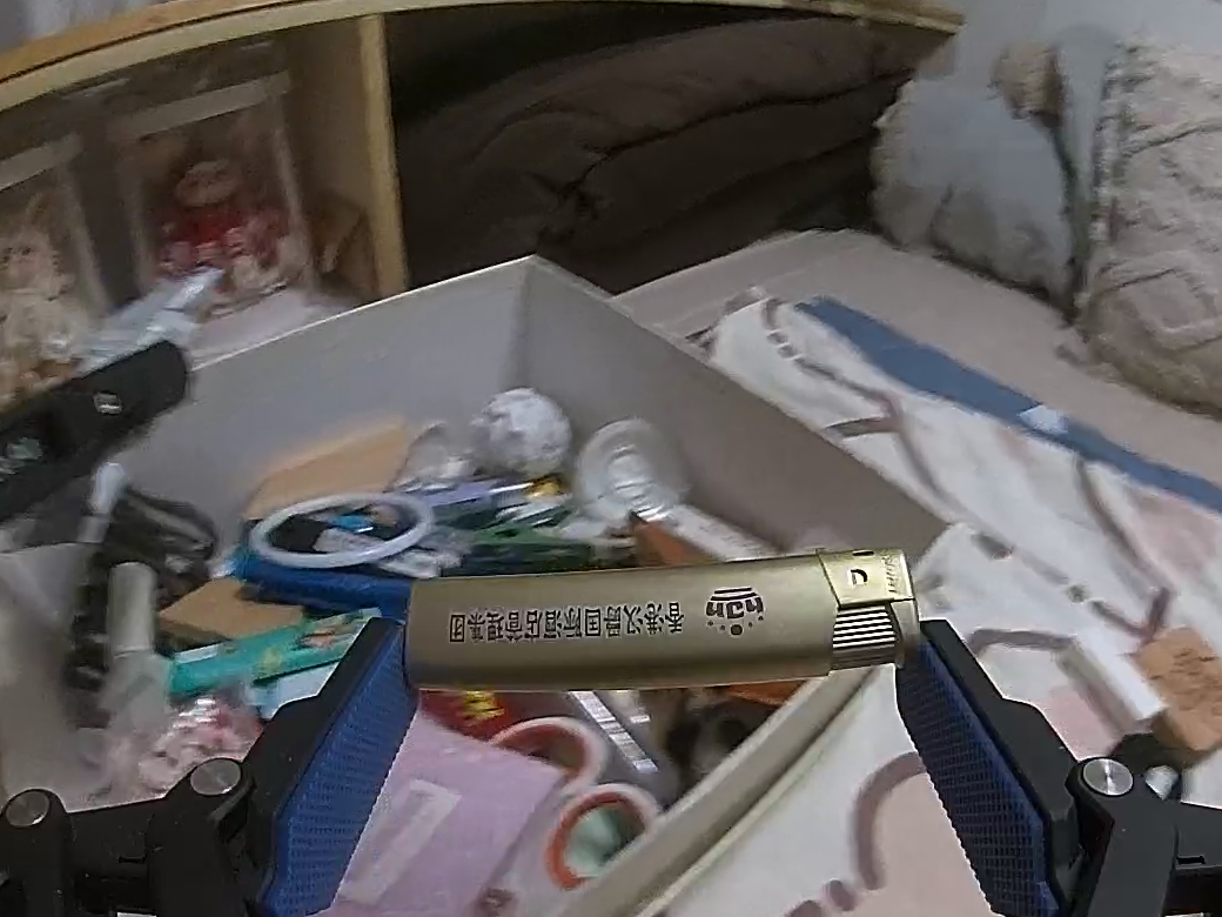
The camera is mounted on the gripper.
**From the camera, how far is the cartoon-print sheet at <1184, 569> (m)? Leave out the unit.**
0.357

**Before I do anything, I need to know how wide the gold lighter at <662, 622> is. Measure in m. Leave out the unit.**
0.019

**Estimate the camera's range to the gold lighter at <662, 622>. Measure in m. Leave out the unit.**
0.106

